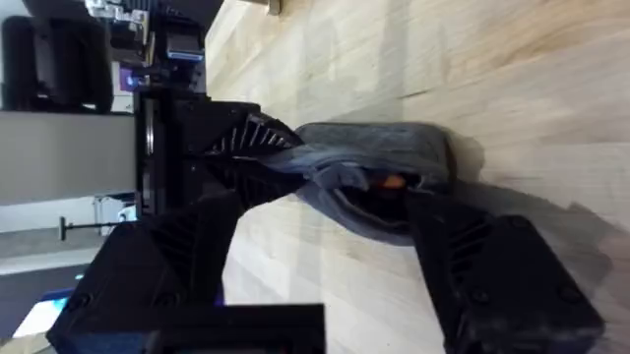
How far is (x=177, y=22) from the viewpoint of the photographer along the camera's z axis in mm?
5379

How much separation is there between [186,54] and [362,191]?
19.849 feet

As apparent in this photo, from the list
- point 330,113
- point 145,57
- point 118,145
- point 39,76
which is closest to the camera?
point 118,145

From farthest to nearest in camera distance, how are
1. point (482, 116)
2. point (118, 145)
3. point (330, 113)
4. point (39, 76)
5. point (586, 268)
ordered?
point (330, 113) → point (39, 76) → point (118, 145) → point (482, 116) → point (586, 268)

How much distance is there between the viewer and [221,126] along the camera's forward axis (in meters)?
0.263

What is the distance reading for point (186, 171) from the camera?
27.0 cm

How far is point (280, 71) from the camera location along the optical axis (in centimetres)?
49.0

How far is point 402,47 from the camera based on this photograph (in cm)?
26.9

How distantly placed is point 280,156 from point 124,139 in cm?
11.1

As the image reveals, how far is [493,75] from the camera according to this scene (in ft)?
0.663

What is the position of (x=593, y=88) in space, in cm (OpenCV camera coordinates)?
(12.1, -3.7, 15.9)

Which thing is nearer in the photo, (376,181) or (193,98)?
(376,181)

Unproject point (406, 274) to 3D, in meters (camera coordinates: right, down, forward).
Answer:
(0.066, 0.079, 0.274)

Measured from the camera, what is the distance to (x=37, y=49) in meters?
0.272

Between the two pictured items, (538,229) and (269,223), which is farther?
(269,223)

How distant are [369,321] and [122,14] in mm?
6121

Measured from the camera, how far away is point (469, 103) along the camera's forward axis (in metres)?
0.217

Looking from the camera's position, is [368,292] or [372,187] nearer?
[372,187]

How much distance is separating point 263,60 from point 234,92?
0.177m

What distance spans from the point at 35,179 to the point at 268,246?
1.194 feet

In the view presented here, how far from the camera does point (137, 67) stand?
217.23 inches

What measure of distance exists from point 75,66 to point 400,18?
9.88 inches

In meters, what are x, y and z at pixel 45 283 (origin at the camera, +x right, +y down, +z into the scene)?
(-3.971, 1.629, 5.208)
